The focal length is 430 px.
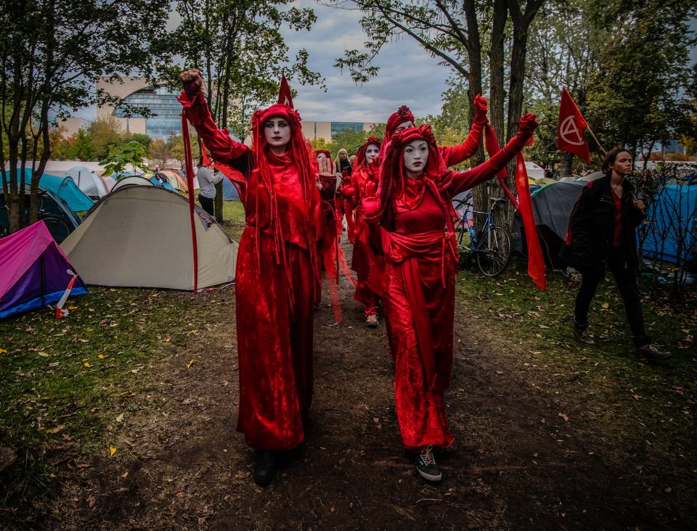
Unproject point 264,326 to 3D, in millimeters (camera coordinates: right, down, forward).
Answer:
(-510, 369, 2592)

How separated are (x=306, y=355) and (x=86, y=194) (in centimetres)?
2050

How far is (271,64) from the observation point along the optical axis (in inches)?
532

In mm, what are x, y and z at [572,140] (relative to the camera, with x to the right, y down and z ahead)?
(1997, -1117, 3799)

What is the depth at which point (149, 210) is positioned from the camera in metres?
6.78

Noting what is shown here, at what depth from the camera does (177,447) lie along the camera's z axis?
2.95 m

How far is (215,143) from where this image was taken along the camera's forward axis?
2547mm

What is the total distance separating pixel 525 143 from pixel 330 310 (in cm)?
377

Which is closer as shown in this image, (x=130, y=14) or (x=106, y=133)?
(x=130, y=14)

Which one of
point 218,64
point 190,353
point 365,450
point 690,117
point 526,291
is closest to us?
point 365,450

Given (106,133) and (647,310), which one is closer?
(647,310)

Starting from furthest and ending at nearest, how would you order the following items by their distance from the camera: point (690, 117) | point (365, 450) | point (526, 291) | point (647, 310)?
point (690, 117) > point (526, 291) > point (647, 310) > point (365, 450)

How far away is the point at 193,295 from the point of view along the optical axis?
6.62 metres

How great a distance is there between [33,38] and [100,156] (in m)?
36.3

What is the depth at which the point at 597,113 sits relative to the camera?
45.6 ft

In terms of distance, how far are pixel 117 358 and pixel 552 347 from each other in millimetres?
4633

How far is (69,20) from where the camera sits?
643cm

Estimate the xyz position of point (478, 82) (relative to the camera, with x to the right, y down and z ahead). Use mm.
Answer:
(2321, -3283, 7629)

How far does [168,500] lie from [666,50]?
12.8 m

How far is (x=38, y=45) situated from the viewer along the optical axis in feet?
21.2

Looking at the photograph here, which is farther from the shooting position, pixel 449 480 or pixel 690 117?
pixel 690 117

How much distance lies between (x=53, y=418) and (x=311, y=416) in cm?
195

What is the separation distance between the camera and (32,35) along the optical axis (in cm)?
593
